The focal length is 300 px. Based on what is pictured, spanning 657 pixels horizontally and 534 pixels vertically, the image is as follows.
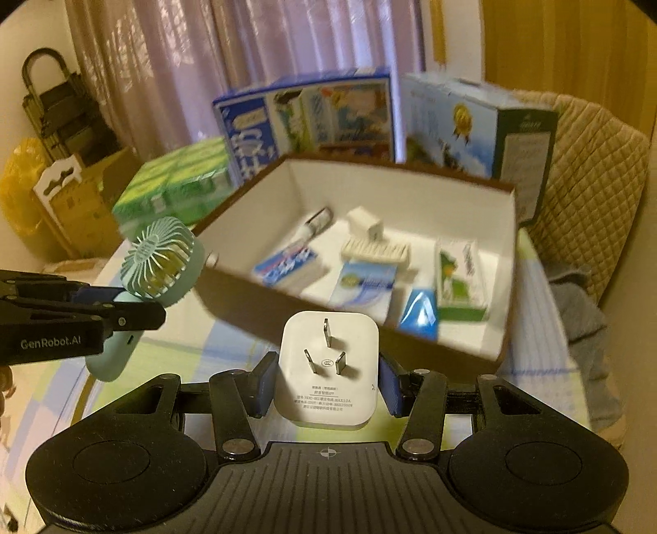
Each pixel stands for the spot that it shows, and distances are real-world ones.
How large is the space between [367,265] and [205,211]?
0.360m

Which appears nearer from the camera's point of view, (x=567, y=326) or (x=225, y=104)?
(x=225, y=104)

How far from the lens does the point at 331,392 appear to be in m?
0.121

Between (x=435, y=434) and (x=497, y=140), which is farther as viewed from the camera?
(x=497, y=140)

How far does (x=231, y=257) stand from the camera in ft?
1.337

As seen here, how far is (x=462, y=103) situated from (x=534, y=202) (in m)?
0.191

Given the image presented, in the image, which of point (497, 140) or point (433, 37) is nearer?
point (497, 140)

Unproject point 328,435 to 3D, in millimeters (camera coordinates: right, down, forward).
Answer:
(1, 137, 254)

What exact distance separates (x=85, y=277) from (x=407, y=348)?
1.340 m

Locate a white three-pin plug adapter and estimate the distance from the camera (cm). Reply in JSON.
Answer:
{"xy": [327, 370], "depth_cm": 12.6}

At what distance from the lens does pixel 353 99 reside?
1.242ft

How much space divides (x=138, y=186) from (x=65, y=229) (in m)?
0.917

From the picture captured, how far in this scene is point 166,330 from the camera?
0.393 meters

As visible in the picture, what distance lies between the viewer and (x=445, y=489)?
44 mm

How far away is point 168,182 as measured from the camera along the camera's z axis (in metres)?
0.514

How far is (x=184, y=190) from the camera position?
506 millimetres

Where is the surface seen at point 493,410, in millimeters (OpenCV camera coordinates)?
(42, 32, 65)

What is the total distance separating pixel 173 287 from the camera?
0.605ft
